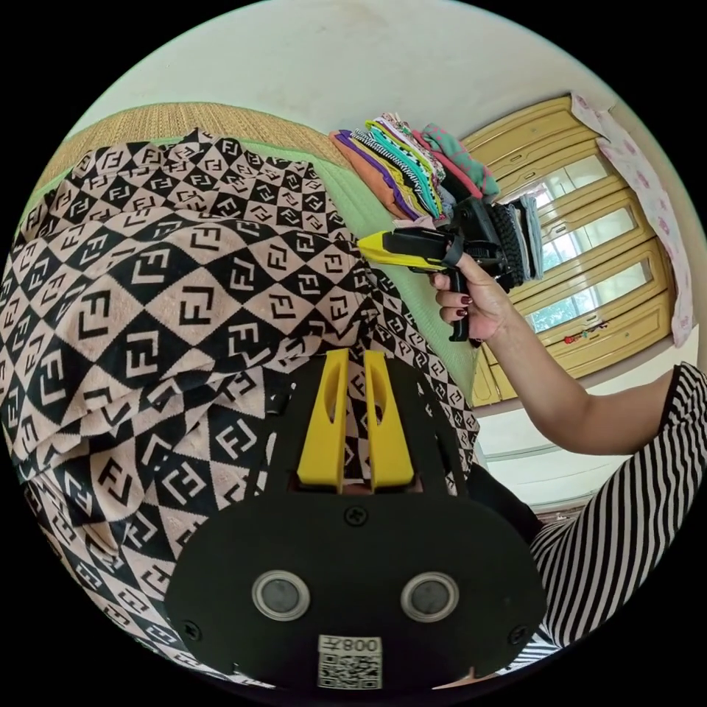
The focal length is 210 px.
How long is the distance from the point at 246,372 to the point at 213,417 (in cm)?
3.5

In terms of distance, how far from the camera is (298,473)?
64 millimetres

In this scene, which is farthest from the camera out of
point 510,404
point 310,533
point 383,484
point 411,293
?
point 510,404

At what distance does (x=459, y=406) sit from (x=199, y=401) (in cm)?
36.2

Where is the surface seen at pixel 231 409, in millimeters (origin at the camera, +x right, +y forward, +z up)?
(-75, 110, -29)

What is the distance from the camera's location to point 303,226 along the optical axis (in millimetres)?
222

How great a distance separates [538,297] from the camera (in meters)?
0.91

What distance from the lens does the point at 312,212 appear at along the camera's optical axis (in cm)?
23.7

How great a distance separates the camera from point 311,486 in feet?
0.20

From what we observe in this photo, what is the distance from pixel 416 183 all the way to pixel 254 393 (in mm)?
613

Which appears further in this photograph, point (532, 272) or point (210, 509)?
point (532, 272)

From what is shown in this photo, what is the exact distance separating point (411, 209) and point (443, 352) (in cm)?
43.8

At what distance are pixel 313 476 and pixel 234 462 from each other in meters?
0.07

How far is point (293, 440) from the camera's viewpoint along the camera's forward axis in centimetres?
7.3

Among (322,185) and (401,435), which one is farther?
(322,185)

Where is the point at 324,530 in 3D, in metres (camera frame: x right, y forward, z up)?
(-0.008, 0.044, -0.044)

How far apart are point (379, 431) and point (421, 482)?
0.03 meters

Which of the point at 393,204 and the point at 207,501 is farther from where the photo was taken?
the point at 393,204

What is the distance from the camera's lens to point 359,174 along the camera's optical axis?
1.465 ft

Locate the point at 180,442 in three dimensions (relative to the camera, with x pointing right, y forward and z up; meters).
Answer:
(-0.097, 0.084, -0.045)

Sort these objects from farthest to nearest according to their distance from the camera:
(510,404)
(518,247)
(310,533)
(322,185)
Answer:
1. (510,404)
2. (518,247)
3. (322,185)
4. (310,533)

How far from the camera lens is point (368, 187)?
0.45 metres

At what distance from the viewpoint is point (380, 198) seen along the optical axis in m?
0.46
